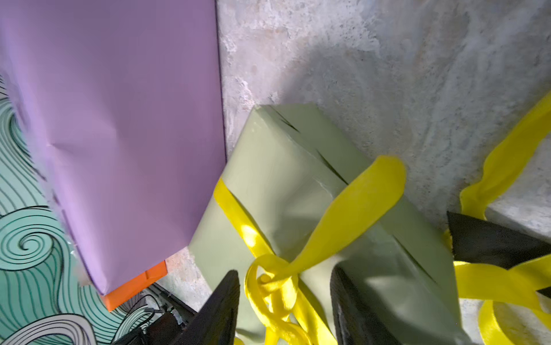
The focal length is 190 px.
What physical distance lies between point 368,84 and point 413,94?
2.7cm

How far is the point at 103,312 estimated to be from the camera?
57.8cm

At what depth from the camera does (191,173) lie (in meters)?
0.194

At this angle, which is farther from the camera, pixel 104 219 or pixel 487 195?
pixel 104 219

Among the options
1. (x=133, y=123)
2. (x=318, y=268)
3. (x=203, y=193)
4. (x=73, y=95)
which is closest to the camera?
(x=318, y=268)

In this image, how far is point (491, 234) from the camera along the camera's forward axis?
0.337 ft

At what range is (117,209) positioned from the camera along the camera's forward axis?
0.504ft

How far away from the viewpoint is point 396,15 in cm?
11.1

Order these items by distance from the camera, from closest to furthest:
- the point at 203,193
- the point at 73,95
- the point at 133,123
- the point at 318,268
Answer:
the point at 318,268
the point at 73,95
the point at 133,123
the point at 203,193

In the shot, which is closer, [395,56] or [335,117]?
[395,56]

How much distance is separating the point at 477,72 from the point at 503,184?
2.14 inches

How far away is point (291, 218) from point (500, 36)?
129 mm

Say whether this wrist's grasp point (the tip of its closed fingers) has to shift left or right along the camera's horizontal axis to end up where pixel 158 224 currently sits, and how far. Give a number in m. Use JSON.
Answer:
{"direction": "left", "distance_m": 0.114}

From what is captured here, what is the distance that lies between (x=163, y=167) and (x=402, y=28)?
199 millimetres

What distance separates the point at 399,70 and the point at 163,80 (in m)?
0.171

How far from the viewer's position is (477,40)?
95 mm

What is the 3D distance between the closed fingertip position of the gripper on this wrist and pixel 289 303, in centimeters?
2.2

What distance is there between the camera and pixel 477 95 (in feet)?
0.325

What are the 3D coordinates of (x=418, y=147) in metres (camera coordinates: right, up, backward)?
(0.084, 0.013, -0.118)

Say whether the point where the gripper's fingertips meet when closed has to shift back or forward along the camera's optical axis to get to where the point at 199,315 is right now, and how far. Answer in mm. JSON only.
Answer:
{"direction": "back", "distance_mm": 27}

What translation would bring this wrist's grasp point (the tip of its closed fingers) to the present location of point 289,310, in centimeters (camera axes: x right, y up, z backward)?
(0.4, -2.2, -1.3)

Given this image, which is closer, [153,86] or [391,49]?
[391,49]

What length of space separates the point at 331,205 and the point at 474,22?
0.360 feet

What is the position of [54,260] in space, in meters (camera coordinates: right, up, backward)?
(-0.606, -0.224, -0.517)

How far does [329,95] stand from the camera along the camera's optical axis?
142mm

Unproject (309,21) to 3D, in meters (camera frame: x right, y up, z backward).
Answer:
(0.021, 0.100, -0.139)

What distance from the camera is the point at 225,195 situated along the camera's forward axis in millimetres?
133
